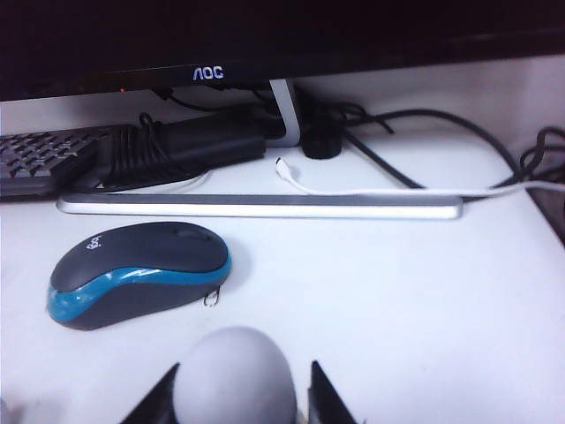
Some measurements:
Compared with the left side of the image, does the right side show less or more of the keyboard at (40, 163)?
less
To close the sideways distance to the blue-black mouse at (142, 269), should the arm shift right or left as seen by the wrist camera?
left
For a narrow frame that holds only half the photo, right or left, which half should go in so the part of the keyboard at (40, 163) is excluded?
right
